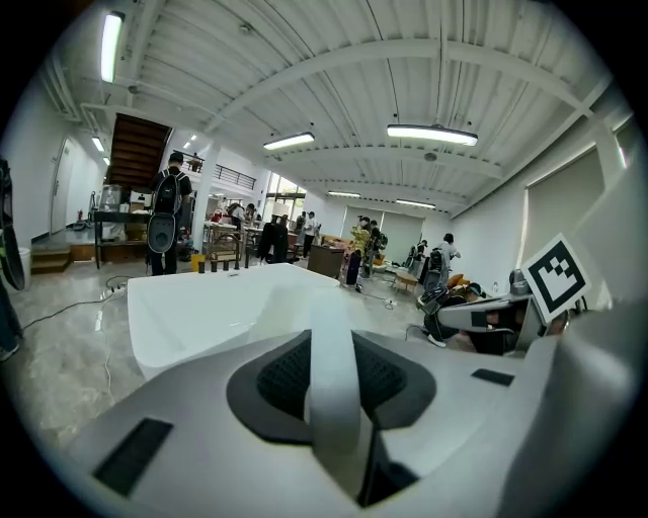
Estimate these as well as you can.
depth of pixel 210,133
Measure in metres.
2.104 metres.
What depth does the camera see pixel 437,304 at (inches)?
56.9 inches.
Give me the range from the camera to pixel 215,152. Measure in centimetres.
241.0 centimetres.
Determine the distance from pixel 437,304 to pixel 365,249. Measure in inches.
66.0 inches.
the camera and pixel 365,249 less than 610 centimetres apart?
Yes.
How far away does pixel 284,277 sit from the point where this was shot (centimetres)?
125.9 centimetres.
